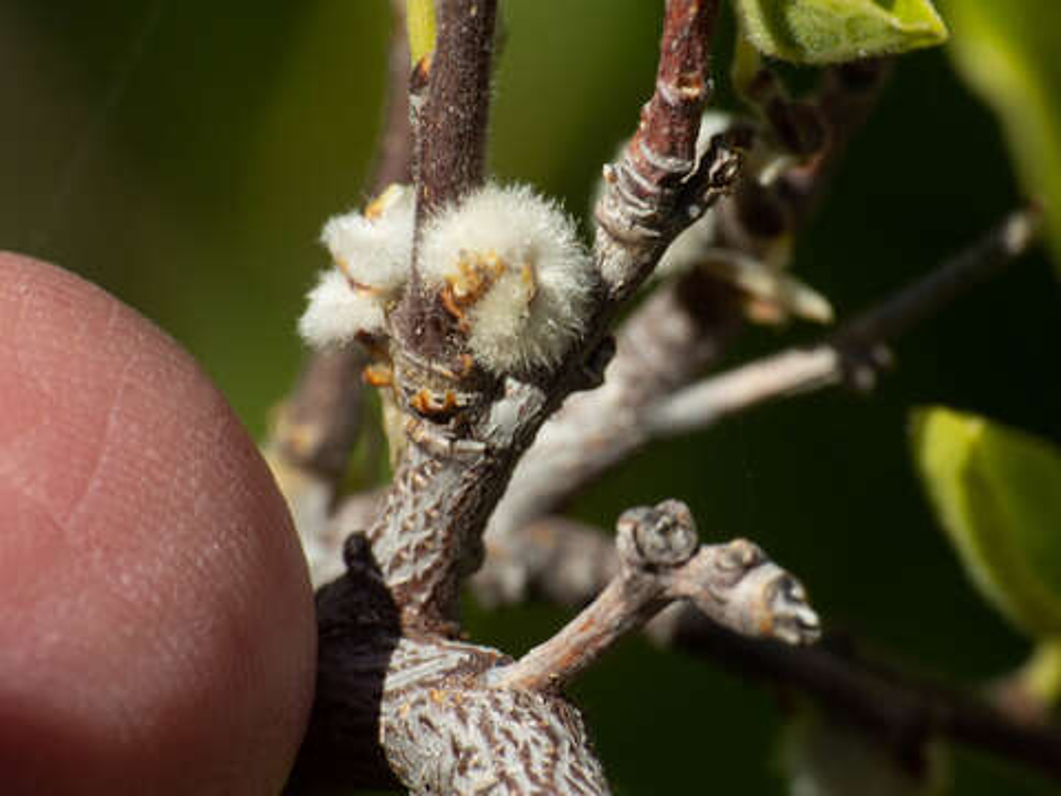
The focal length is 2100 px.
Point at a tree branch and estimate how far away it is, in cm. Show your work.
Pixel: (845, 343)
Edge pixels: (650, 436), (1035, 233)
Size in the image = sqrt((1035 - 650)^2 + (436 - 233)^2) = 435 px
Real size: about 1.5 cm
Depth = focal length * real size / size in the image = 2100 * 1.5 / 435 = 7.2 cm
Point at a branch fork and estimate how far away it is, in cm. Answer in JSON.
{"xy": [664, 584], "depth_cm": 4.9}
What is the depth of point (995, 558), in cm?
6.7
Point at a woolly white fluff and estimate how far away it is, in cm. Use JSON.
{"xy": [511, 275], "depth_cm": 5.1}
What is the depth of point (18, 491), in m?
0.050
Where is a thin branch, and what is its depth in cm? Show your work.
Pixel: (675, 328)
Edge pixels: (476, 589), (869, 63)
Size in the image = sqrt((869 - 476)^2 + (589 - 63)^2) = 657 px
Real size: about 2.3 cm
Depth = focal length * real size / size in the image = 2100 * 2.3 / 657 = 7.4 cm
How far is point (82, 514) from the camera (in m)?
0.051
